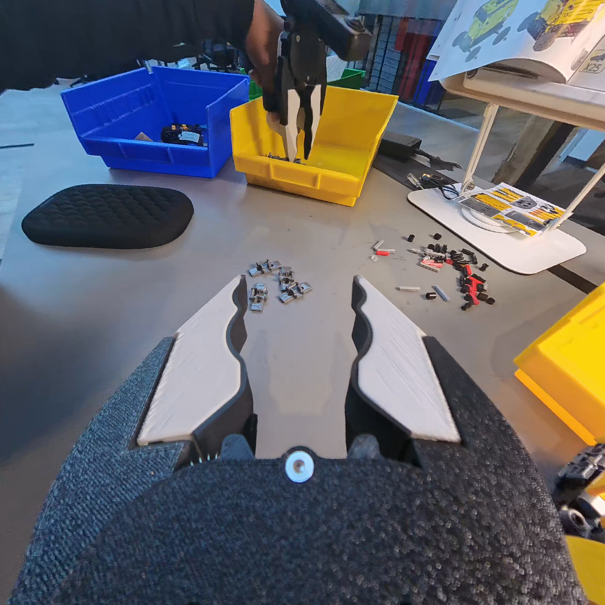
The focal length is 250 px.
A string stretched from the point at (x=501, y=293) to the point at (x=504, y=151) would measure 348.5cm.
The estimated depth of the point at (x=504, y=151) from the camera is 271.7cm.
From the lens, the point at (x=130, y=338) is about 22.5cm away.
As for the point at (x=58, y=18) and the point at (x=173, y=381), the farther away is the point at (x=58, y=18).
